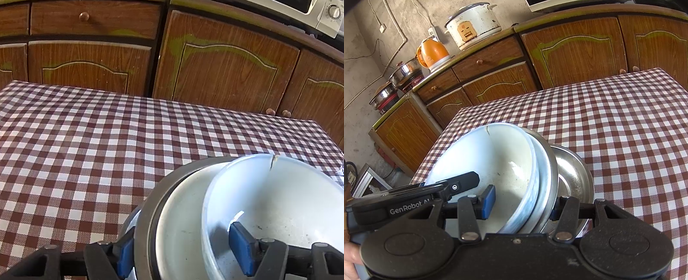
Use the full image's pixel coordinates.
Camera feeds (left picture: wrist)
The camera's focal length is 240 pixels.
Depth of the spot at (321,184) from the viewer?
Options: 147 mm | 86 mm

147 mm

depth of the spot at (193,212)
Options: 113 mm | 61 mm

113 mm

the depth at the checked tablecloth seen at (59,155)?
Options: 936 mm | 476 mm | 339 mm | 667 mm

339 mm

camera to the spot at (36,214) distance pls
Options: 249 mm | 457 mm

249 mm

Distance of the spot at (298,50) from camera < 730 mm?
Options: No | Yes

Yes

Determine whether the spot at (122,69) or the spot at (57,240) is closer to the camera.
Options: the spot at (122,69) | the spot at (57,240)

the spot at (57,240)

